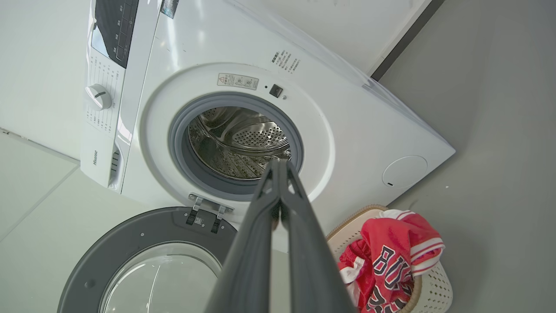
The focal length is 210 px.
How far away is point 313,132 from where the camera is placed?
495 mm

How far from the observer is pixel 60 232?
100.6cm

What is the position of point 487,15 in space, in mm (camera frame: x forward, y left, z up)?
(600, -635, 416)

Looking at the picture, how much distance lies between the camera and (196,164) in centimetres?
61.5

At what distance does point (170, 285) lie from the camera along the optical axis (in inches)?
20.63

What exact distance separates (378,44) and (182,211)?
38.97 inches

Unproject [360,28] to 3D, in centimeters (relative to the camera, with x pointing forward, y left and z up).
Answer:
(86.5, -34.5, 51.6)

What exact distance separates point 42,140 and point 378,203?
185.4cm

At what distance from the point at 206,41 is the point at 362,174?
1.506 ft

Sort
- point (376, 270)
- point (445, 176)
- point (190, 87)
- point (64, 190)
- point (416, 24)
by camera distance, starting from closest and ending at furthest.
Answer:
point (376, 270), point (190, 87), point (445, 176), point (416, 24), point (64, 190)

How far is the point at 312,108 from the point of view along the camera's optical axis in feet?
1.500

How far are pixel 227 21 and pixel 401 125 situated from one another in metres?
0.404

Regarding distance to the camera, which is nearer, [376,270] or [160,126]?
[376,270]

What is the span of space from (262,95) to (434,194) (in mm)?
504

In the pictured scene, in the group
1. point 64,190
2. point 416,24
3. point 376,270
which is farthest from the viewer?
point 64,190

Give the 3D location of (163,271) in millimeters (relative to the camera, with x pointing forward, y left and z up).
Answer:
(524, 283, -294)

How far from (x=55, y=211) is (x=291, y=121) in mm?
1363

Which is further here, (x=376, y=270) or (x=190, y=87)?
(x=190, y=87)

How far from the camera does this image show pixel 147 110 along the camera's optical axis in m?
0.464

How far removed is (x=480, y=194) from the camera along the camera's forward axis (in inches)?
17.67

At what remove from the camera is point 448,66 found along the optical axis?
0.664 metres

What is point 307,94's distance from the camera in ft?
1.383

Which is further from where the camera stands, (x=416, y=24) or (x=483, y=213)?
(x=416, y=24)
